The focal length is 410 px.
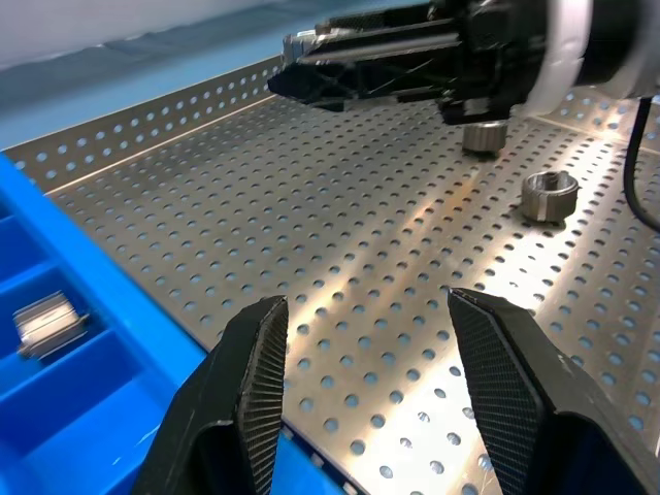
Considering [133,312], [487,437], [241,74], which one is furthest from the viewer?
[241,74]

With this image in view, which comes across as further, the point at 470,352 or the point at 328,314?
the point at 328,314

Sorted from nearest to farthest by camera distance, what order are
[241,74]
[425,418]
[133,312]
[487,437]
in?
[487,437] < [133,312] < [425,418] < [241,74]

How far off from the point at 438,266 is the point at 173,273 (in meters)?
0.17

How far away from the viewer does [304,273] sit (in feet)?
0.83

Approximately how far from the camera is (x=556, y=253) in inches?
10.58

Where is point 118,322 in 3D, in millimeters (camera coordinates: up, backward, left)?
(-25, -145, 76)

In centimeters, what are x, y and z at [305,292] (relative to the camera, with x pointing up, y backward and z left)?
(-2.4, -24.2, 1.4)

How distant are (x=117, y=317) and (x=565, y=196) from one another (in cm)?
27.8

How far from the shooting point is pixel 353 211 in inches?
11.70

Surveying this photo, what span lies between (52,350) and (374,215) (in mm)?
212

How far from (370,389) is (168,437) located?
0.15 m

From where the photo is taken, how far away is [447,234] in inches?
11.03

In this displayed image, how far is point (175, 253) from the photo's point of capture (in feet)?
0.89

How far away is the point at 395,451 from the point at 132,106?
34.3 cm

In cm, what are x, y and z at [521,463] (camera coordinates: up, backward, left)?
(-3.6, -6.7, -3.2)

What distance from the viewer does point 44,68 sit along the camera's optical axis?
0.46m

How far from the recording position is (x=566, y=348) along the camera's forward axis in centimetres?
21.6

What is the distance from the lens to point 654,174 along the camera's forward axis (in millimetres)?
341

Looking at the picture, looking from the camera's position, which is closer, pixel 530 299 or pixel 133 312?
pixel 133 312

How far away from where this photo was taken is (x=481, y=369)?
0.279 feet

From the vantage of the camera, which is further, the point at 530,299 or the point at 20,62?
the point at 20,62

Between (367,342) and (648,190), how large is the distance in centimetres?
28.3
